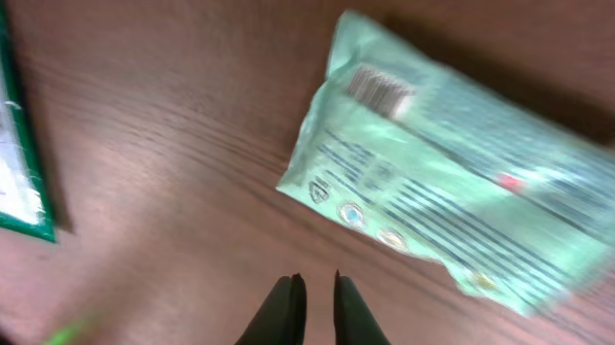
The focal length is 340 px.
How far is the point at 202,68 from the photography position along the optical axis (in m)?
0.175

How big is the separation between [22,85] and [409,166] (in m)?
0.265

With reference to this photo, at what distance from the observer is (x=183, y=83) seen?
0.182 metres

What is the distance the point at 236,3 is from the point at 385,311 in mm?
173

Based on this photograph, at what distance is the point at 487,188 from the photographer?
0.116m

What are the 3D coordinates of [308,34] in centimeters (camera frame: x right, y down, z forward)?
(0.0, -6.2, 15.0)

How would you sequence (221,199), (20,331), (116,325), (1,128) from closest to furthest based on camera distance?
(221,199), (1,128), (116,325), (20,331)

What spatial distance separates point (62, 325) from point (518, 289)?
377 mm

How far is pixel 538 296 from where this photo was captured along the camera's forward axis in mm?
115

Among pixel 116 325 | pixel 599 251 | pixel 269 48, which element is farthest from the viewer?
pixel 116 325

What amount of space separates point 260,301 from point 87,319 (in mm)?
191

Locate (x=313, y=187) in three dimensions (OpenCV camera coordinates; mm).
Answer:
(2, 6, 141)

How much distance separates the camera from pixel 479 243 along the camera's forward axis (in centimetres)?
11.9

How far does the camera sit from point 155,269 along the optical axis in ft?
0.781

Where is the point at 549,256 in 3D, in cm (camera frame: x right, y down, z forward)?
(8.1, 2.8, 11.0)

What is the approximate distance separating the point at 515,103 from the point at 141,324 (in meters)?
0.294

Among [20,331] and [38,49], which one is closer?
[38,49]

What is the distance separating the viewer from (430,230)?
0.124m

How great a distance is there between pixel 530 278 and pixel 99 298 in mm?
305

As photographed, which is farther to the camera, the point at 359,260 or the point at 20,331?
the point at 20,331

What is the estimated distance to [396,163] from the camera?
0.124 m

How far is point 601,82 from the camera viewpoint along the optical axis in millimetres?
117
